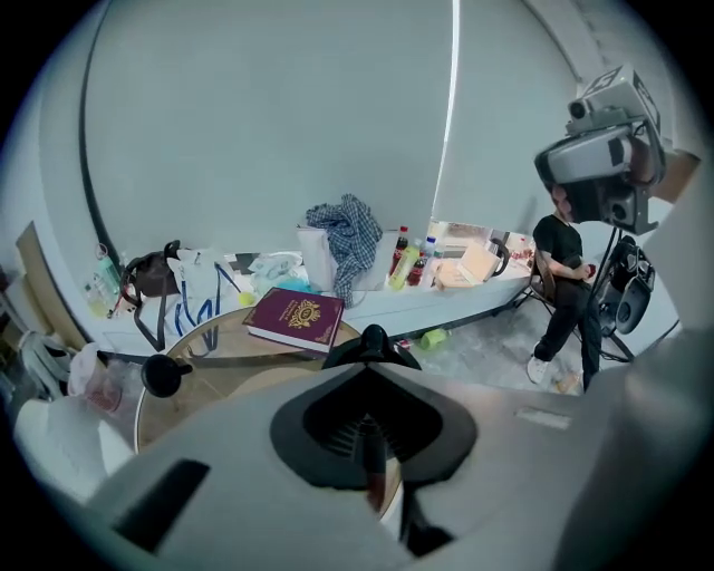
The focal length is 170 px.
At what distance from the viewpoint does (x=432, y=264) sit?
0.713 metres

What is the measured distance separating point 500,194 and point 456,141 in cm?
46.3

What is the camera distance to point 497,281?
2.914 ft

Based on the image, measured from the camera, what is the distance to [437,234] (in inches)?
41.81

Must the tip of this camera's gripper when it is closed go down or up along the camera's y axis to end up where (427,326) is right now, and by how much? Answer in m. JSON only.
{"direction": "down", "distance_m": 0.206}

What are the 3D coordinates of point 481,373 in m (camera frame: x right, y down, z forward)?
(0.749, 0.562, 0.843)

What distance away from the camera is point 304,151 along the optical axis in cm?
47.4

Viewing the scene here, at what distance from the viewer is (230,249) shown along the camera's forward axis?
0.591m

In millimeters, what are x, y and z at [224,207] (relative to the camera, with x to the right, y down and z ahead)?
(-508, -280, 500)

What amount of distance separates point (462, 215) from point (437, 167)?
310mm

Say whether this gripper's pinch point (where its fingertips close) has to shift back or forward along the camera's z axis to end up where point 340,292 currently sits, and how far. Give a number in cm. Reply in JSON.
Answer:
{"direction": "forward", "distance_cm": 44.7}

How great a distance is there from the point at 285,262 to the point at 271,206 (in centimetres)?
21.7

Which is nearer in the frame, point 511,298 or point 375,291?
point 375,291

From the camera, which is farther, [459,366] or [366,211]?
[459,366]

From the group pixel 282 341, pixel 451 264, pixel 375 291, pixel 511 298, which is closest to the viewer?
pixel 282 341

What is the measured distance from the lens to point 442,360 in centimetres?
89.2

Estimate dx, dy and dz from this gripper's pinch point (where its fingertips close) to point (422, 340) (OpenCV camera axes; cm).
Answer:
(36.3, 29.7, 84.5)

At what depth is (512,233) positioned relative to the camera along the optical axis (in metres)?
1.064

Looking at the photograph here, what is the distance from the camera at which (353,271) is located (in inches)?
20.94

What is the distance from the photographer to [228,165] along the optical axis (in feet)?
1.394

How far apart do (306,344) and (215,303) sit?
432 millimetres

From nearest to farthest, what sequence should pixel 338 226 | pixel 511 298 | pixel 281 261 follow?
pixel 338 226 < pixel 281 261 < pixel 511 298

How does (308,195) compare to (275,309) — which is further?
(308,195)

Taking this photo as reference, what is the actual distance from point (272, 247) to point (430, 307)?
31.13 inches

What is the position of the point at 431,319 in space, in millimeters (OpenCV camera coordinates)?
(403, 211, 913)

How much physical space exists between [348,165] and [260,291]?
1.860ft

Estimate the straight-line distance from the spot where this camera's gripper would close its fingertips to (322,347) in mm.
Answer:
278
